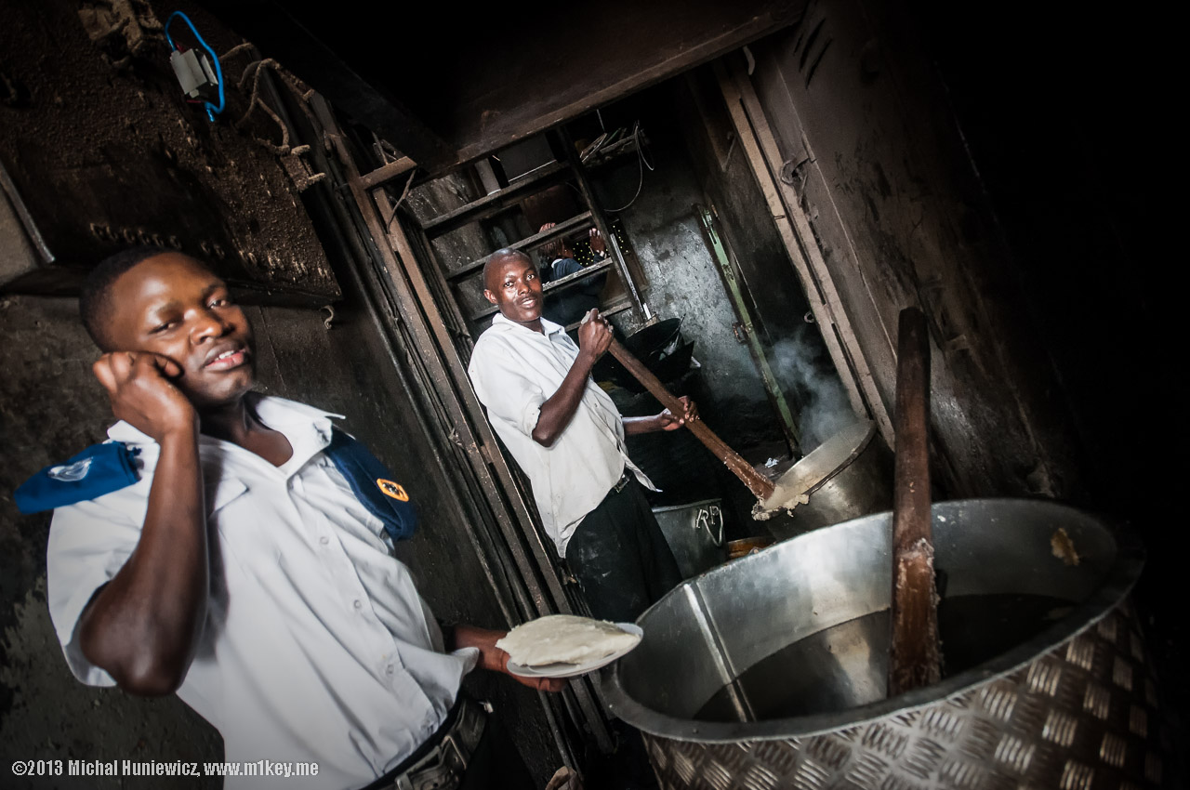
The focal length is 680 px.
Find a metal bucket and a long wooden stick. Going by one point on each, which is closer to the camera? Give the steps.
Metal bucket: at (837, 482), depth ≈ 199.0 cm
Long wooden stick: at (914, 518), depth ≈ 108.7 cm
Depths: 108.7 < 199.0
Closer to the camera: long wooden stick
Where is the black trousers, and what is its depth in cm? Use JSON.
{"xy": [621, 556], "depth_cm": 232.8}
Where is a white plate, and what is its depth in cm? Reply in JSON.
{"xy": [576, 666], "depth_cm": 106.4}
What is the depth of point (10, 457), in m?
0.904
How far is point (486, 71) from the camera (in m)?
1.803
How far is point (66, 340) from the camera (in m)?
1.019
